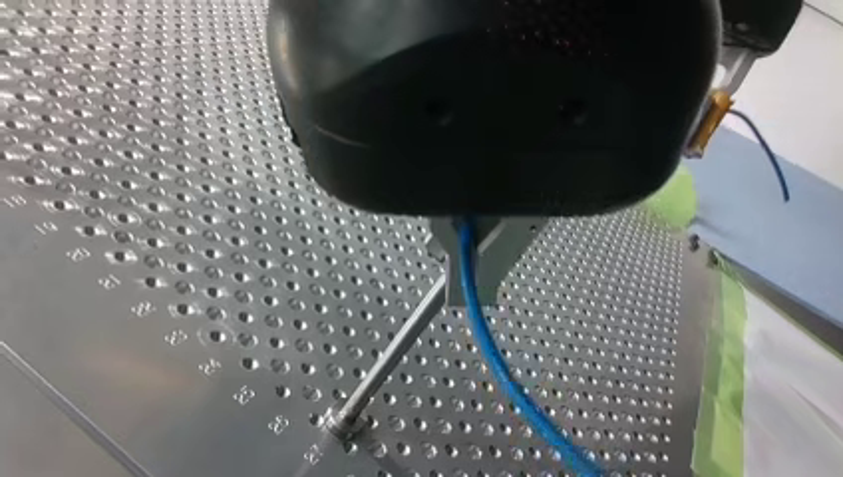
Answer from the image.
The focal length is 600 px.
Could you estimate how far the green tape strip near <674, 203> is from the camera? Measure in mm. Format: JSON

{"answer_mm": 830}

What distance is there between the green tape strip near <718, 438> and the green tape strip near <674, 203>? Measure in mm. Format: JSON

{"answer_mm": 454}

